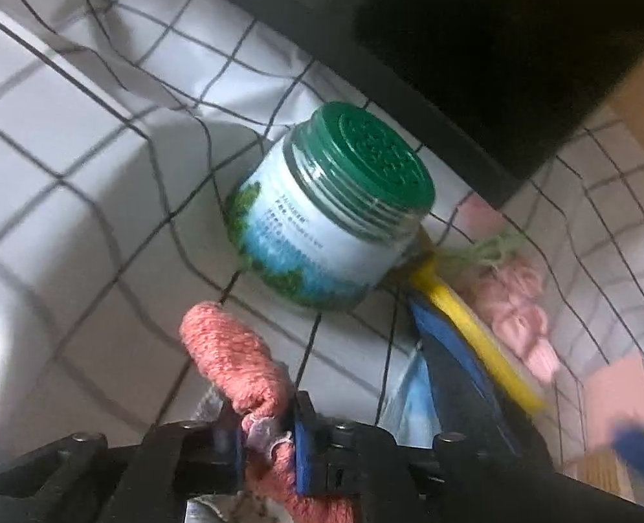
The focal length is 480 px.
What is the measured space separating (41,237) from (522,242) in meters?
0.301

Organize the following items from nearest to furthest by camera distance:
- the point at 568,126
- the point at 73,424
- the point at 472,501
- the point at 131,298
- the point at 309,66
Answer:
1. the point at 472,501
2. the point at 73,424
3. the point at 131,298
4. the point at 568,126
5. the point at 309,66

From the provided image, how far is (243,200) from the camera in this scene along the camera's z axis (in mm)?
210

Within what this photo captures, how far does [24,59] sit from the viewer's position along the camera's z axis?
154 mm

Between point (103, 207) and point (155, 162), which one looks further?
point (155, 162)

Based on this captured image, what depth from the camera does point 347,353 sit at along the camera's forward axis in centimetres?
24.1

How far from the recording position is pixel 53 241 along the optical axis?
0.438 feet

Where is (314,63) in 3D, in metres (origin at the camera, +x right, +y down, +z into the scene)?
(-0.003, -0.126, 0.291)

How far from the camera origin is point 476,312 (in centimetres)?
28.0

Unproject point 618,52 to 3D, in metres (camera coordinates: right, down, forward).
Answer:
(0.144, -0.100, 0.185)

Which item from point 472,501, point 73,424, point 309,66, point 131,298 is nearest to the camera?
point 472,501

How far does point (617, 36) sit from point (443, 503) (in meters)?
0.220

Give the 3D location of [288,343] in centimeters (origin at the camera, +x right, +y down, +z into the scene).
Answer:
(-1.5, 3.8, 22.1)

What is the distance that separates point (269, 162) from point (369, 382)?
11.8 cm

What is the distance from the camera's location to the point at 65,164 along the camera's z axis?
14.7 centimetres

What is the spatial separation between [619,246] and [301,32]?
0.314 meters

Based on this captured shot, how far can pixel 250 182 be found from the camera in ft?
0.695

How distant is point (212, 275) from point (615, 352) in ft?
1.348

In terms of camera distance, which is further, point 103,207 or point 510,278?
point 510,278

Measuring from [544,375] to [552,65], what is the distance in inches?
7.01

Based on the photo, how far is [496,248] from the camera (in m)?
0.313

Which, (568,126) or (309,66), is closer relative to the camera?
(568,126)

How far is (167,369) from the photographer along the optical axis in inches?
6.86
